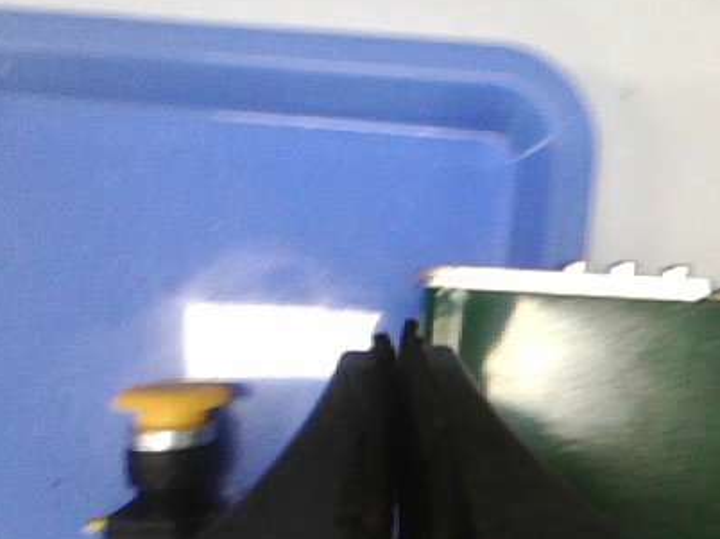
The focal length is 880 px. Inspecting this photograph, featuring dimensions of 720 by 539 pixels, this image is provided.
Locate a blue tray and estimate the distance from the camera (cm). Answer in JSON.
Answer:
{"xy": [88, 102], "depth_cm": 31.7}

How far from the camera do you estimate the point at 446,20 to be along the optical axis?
31.0cm

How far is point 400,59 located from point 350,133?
37 millimetres

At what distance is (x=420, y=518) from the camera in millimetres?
98

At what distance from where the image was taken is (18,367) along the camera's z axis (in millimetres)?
317

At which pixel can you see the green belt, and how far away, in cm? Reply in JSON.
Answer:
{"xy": [713, 423], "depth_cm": 23.5}

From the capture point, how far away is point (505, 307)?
239 mm

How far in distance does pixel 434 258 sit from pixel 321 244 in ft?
0.13

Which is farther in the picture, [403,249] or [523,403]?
[403,249]

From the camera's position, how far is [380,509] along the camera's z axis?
8.4cm

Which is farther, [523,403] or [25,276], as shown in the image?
[25,276]

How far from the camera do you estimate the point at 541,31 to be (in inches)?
12.10

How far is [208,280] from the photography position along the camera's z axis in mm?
312

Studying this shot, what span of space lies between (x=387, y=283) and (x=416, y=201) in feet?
0.10

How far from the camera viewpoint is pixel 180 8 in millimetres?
318

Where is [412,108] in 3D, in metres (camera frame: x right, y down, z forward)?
(0.018, -0.055, 0.297)

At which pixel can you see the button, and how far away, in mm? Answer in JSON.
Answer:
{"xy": [171, 457], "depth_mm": 279}

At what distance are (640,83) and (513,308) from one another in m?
0.12

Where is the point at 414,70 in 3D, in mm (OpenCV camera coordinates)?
(18, -65, 281)

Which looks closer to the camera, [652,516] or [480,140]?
[652,516]
